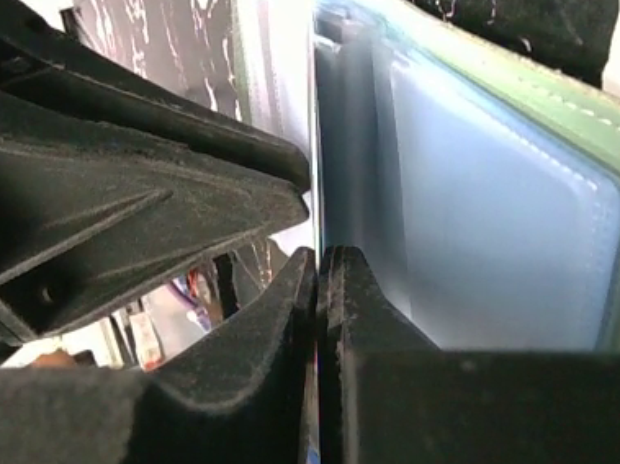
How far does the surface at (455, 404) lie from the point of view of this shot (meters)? 0.032 m
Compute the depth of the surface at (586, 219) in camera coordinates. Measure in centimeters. 9.4 cm
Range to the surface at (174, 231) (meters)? 0.173 m
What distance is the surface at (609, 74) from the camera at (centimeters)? 8.8 cm
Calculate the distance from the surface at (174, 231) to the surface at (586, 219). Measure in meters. 0.111 m
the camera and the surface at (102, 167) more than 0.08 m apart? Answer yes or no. yes
